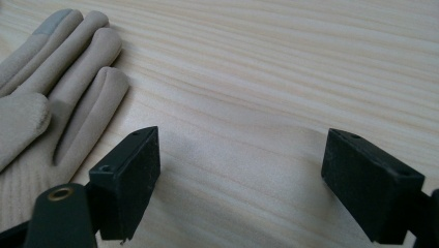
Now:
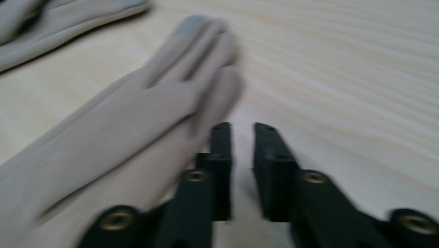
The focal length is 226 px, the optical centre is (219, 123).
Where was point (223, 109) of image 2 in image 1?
[104, 118]
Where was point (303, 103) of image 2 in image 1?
[201, 96]
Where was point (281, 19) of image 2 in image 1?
[175, 7]
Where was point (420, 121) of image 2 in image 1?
[321, 95]
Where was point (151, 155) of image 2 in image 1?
out of view
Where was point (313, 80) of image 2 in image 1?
[211, 68]
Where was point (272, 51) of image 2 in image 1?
[167, 42]
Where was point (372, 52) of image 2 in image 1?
[271, 31]
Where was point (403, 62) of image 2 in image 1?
[300, 37]
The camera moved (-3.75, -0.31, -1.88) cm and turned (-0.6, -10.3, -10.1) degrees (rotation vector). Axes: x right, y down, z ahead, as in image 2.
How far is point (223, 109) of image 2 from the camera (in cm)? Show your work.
Same point in image 1: (104, 118)
Lens distortion: small
With the camera's turn undone = (104, 118) rotated by (0.6, 10.3, 10.1) degrees = (154, 101)
Parallax in x = 154 - 223 = -69 px
Pixels from centre = 154 - 219 = -65 px
Depth = (focal length × move right - pixels from centre × move ahead) / parallax = (226 × (-3.75) - (-65) × (-1.88)) / (-69) = (-847.5 - 122.2) / (-69) = -969.7 / (-69) = 14.1 cm
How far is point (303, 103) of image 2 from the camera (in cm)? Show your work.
Same point in image 1: (201, 96)
Lens distortion: small
With the camera's turn undone = (201, 96) rotated by (0.6, 10.3, 10.1) degrees = (247, 94)
Parallax in x = 247 - 303 = -56 px
Pixels from centre = 247 - 219 = 28 px
Depth = (focal length × move right - pixels from centre × move ahead) / parallax = (226 × (-3.75) - 28 × (-1.88)) / (-56) = (-847.5 - (-52.64)) / (-56) = -794.86 / (-56) = 14.2 cm
